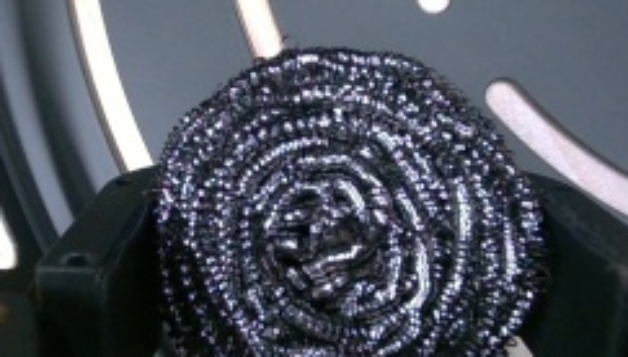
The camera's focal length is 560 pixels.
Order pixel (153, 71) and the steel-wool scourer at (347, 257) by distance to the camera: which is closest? the steel-wool scourer at (347, 257)
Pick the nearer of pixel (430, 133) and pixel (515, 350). pixel (430, 133)
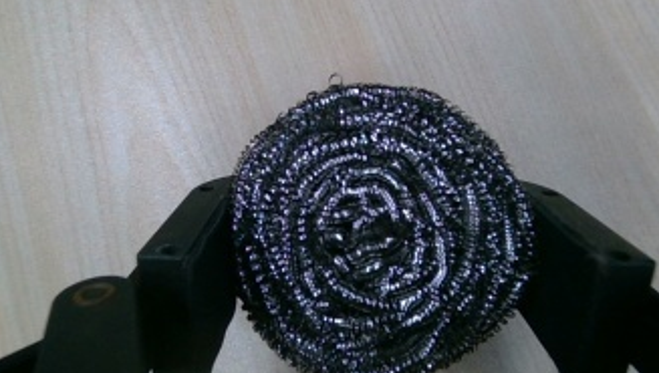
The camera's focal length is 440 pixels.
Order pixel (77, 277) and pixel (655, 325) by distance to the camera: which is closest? pixel (655, 325)
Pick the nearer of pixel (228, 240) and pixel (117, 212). pixel (228, 240)
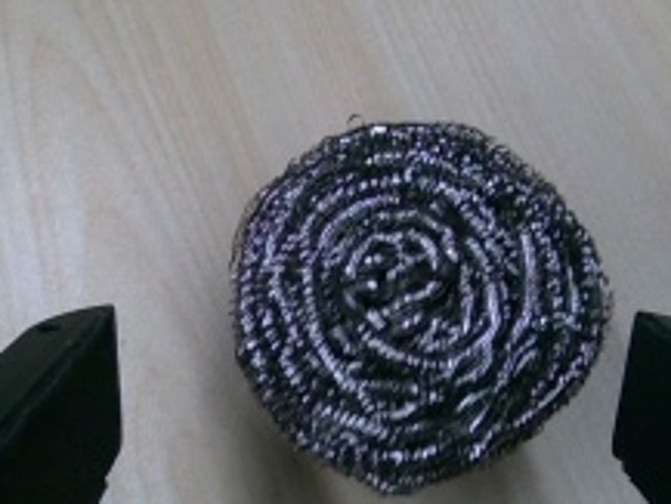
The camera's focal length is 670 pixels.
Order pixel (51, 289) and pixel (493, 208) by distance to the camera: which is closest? pixel (493, 208)
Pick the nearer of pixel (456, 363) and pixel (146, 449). pixel (456, 363)
